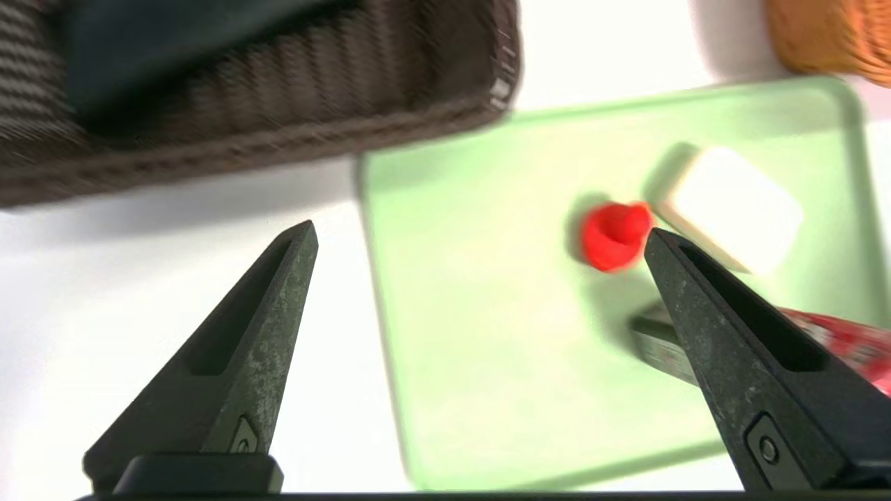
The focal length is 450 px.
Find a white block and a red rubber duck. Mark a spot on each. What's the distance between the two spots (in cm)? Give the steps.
White block: pixel (725, 206), depth ~ 30.9 cm
Red rubber duck: pixel (617, 225), depth ~ 29.2 cm
Gap across the image ~ 8.4 cm
Depth gap = 30.9 - 29.2 = 1.7 cm
Distance = sqrt(gap across the image**2 + depth gap**2) = sqrt(8.4**2 + 1.7**2) = 8.6 cm
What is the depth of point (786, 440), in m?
0.07
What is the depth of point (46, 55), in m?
0.27
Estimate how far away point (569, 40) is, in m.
0.33
